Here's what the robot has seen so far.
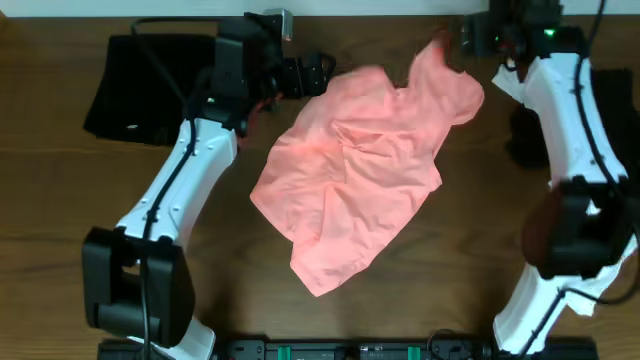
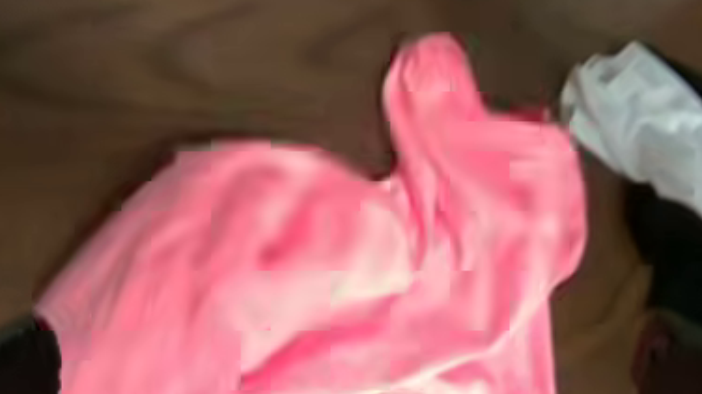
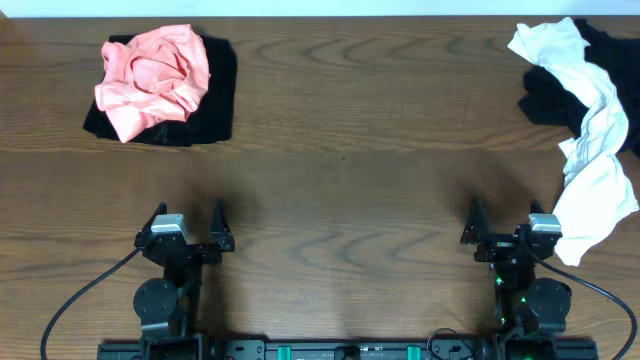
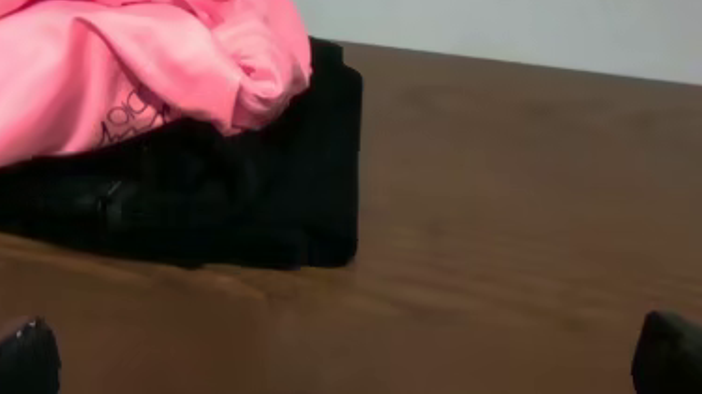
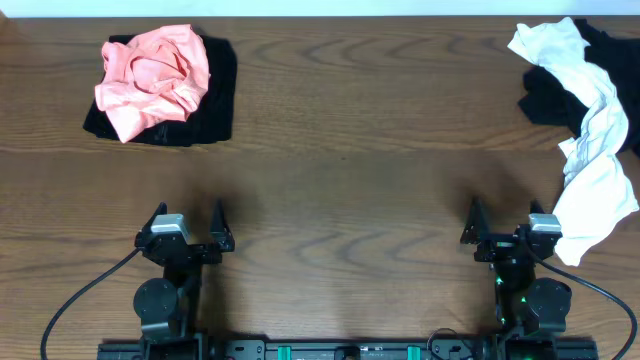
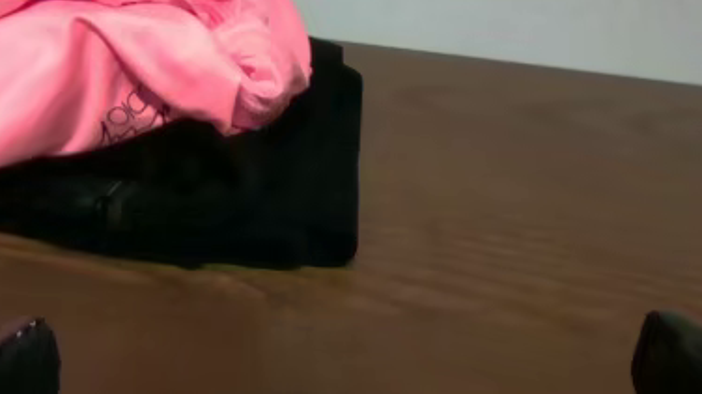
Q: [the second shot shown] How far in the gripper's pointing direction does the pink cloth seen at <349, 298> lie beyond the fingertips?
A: Approx. 20.1 cm.
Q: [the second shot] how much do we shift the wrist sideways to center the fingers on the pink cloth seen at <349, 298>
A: 0.8 cm to the right.
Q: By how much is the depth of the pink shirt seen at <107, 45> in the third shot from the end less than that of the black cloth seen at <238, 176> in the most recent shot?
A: 5.2 cm.
